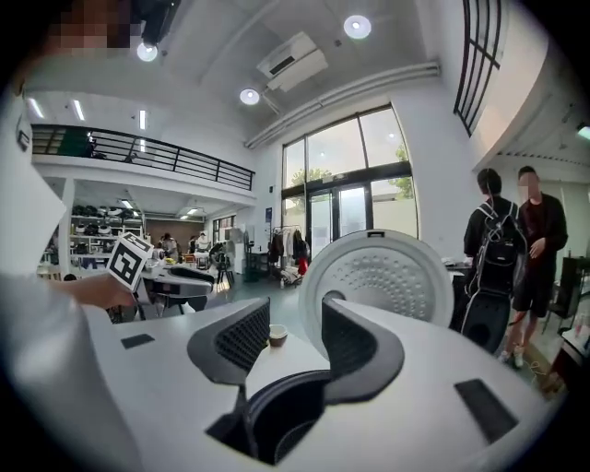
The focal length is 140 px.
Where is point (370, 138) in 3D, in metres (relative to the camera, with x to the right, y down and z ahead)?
(1.791, -2.210, 2.744)

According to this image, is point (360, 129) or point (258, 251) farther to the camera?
point (258, 251)

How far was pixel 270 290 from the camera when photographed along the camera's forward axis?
3.036m

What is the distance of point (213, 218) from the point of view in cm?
678.2

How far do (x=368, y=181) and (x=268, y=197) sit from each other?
291.9 centimetres

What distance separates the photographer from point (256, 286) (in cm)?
330.5

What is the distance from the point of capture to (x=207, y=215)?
22.343ft

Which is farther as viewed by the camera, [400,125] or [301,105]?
[301,105]

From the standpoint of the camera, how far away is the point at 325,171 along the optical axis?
3478 mm

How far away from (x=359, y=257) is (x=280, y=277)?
346.4 cm

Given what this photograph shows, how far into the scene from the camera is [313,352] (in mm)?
473

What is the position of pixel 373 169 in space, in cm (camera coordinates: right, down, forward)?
(173.1, -136.5, 269.2)

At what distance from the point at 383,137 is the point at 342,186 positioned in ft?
5.086

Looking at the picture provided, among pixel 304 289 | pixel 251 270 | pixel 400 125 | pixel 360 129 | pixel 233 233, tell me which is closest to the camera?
pixel 304 289

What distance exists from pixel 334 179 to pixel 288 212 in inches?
65.90

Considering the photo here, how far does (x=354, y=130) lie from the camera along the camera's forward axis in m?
2.978

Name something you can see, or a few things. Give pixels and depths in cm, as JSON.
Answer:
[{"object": "lid", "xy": [388, 282], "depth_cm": 19.2}]

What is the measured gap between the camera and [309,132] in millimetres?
3809
